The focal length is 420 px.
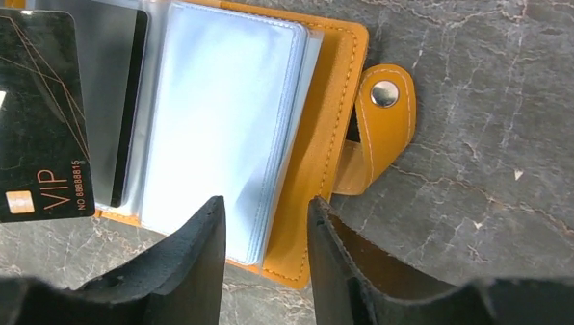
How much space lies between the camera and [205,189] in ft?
0.54

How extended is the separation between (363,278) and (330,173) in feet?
0.25

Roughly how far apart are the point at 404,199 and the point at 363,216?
0.02 m

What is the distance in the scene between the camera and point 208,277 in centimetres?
11.0

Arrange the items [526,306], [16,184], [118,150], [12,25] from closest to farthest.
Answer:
[526,306] → [12,25] → [16,184] → [118,150]

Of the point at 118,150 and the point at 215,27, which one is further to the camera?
the point at 118,150

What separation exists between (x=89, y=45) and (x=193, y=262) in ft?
0.41

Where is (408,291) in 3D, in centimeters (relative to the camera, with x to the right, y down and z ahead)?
(2.0, 2.1, 6.9)

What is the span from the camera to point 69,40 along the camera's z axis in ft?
0.44

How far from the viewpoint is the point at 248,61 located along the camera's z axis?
0.489ft

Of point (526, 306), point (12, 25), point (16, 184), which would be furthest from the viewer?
point (16, 184)

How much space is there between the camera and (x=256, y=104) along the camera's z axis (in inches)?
5.90

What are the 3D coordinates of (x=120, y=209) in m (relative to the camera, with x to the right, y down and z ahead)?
(-0.074, 0.021, 0.183)

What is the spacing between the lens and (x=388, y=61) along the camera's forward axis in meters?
0.16

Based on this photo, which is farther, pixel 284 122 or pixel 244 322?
pixel 244 322

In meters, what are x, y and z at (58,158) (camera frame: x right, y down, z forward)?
(-0.086, -0.002, 0.152)

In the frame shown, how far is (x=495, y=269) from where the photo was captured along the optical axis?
16.5 cm

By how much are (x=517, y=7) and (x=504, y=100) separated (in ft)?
0.11

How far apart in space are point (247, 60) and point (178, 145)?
4.6 cm

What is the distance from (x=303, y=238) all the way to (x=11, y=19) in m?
0.12

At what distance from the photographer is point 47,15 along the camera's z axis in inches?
5.10

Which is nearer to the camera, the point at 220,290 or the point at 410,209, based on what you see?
the point at 220,290

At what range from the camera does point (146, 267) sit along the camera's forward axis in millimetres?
83
